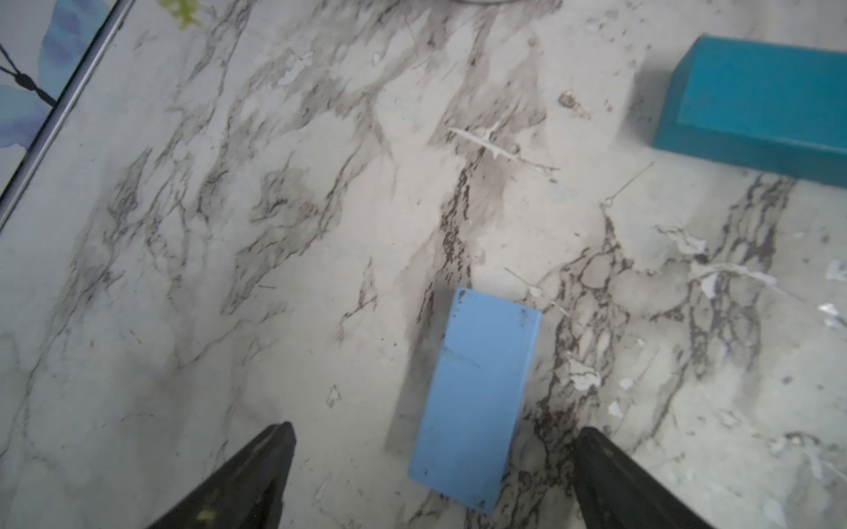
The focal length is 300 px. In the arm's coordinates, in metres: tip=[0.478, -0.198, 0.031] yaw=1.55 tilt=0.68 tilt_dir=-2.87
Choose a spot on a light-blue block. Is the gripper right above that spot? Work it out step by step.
Light-blue block: at (479, 384)
Going straight down, the gripper lands at: (429, 435)
Error right in the picture ≈ 0.017 m
Error up in the picture ≈ 0.016 m
Picture right, in the arm's axes = (cos(yaw), sin(yaw)) = (cos(1.55), sin(1.55)) = (0.021, 1.000)
Picture up, in the arm's axes = (-sin(yaw), cos(yaw)) = (-1.000, 0.021)
Move = error right · picture right + error up · picture up = 0.017 · (0.021, 1.000) + 0.016 · (-1.000, 0.021) = (-0.016, 0.017) m
New position = tip + move = (0.478, -0.198) + (-0.016, 0.017) = (0.462, -0.181) m
Distance to move = √((-0.016)² + 0.017²) = 0.023 m
Lined up (within 0.02 m)? 0.023 ≥ 0.02, so no
